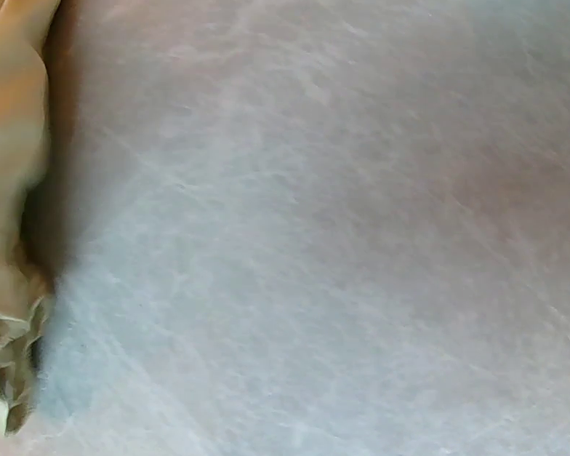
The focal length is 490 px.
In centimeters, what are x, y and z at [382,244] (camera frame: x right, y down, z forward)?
(3.4, 0.6, 16.7)

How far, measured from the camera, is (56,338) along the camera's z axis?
27.0 centimetres

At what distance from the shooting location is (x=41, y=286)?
26.4cm

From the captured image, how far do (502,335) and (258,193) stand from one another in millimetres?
107

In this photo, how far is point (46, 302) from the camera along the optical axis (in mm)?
266

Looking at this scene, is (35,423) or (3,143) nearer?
(3,143)

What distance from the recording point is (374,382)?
0.167 m

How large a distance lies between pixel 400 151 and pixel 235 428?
132 millimetres

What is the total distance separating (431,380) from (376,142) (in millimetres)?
85

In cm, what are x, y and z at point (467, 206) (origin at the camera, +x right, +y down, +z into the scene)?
(5.9, -0.7, 15.1)

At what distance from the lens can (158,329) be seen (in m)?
0.223

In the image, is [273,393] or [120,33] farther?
[120,33]

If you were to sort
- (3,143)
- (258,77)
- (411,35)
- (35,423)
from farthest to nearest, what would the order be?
(35,423) → (3,143) → (258,77) → (411,35)

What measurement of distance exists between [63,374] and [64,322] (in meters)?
0.034

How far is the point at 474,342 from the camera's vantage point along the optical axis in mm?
148

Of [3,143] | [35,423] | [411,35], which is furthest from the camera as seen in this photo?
[35,423]

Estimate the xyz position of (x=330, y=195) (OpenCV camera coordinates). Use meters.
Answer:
(0.017, -0.012, 0.178)

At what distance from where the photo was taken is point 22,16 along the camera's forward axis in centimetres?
25.8

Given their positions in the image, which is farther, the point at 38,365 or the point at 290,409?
the point at 38,365

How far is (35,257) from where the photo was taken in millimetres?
284

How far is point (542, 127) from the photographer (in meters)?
0.138

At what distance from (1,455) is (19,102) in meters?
0.294

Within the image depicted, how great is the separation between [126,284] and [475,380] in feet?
0.554
